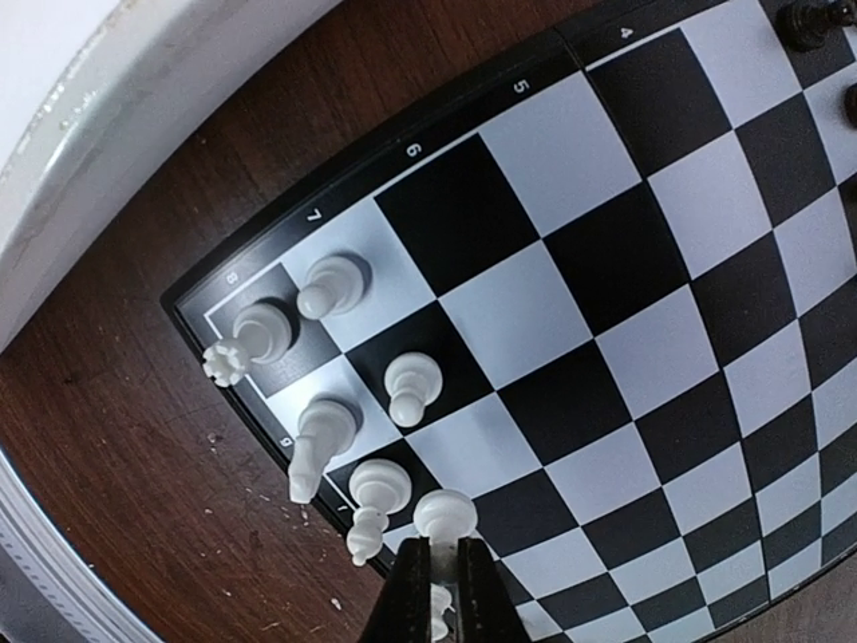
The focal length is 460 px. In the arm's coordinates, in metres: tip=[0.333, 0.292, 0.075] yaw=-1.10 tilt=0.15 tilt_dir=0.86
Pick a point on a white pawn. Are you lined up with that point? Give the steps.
White pawn: pixel (379, 485)
Spot straight below the gripper: (443, 556)
Gap right in the picture ~ -0.021 m
Gap up in the picture ~ -0.006 m (measured parallel to the ground, though from here the point appears above the landing spot)
Picture right, in the arm's axes = (cos(yaw), sin(yaw)) = (cos(-1.10), sin(-1.10)) = (0.454, -0.891)
Picture up, in the arm's axes = (-sin(yaw), cos(yaw)) = (0.891, 0.454)
Move = gap right * picture right + gap up * picture up = -0.021 * (0.454, -0.891) + (-0.006) * (0.891, 0.454) = (-0.015, 0.016) m
Goal = tip + move = (0.333, 0.292) + (-0.015, 0.016) = (0.318, 0.308) m
Length of the move = sqrt((-0.015)**2 + 0.016**2) = 0.022 m
Lined up (within 0.02 m)? 0.022 >= 0.02, so no
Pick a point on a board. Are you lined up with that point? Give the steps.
Board: pixel (605, 227)
Spot straight below the gripper: (443, 556)
Gap right in the picture ~ 0.042 m
Gap up in the picture ~ 0.069 m
Picture right, in the arm's axes = (cos(yaw), sin(yaw)) = (cos(-1.10), sin(-1.10)) = (0.454, -0.891)
Picture up, in the arm's axes = (-sin(yaw), cos(yaw)) = (0.891, 0.454)
Move = gap right * picture right + gap up * picture up = 0.042 * (0.454, -0.891) + 0.069 * (0.891, 0.454) = (0.081, -0.006) m
Goal = tip + move = (0.333, 0.292) + (0.081, -0.006) = (0.414, 0.286) m
Length of the move = sqrt(0.081**2 + (-0.006)**2) = 0.081 m
Lined up (within 0.02 m)? 0.081 >= 0.02, so no
